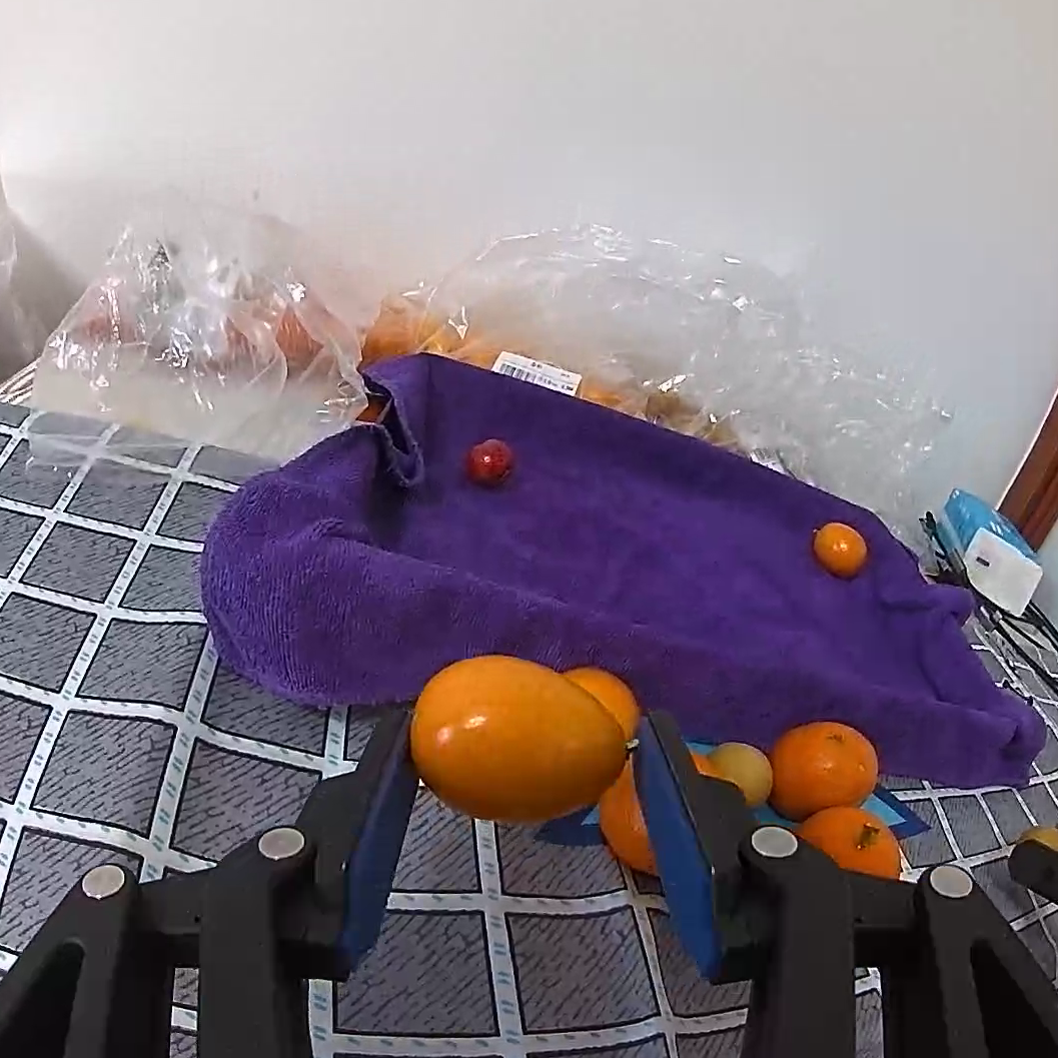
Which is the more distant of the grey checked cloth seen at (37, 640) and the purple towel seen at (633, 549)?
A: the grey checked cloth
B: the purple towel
B: the purple towel
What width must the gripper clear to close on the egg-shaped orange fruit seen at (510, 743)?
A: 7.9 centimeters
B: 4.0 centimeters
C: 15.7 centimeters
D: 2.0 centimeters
B: 4.0 centimeters
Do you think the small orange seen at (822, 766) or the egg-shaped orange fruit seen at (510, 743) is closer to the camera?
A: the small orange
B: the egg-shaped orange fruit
B: the egg-shaped orange fruit
